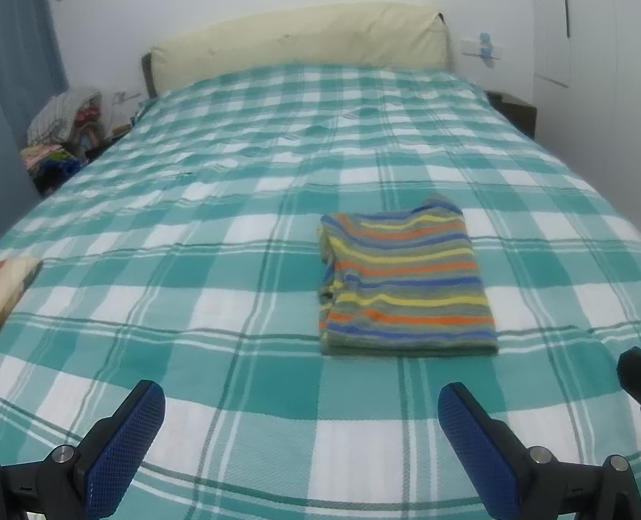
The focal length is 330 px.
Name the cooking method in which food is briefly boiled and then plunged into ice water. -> Blanching
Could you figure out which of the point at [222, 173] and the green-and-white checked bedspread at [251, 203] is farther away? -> The point at [222, 173]
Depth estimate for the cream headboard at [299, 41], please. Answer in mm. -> 1390 millimeters
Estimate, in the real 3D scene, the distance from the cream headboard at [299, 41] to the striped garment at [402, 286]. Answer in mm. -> 1546 millimeters
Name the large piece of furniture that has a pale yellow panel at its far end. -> It is a bed.
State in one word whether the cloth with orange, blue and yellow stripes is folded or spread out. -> Folded
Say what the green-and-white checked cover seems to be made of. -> It seems to be made of woven fabric.
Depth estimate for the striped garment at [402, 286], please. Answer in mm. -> 360 millimeters
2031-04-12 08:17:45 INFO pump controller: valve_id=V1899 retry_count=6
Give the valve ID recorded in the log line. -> The valve ID is V1899.
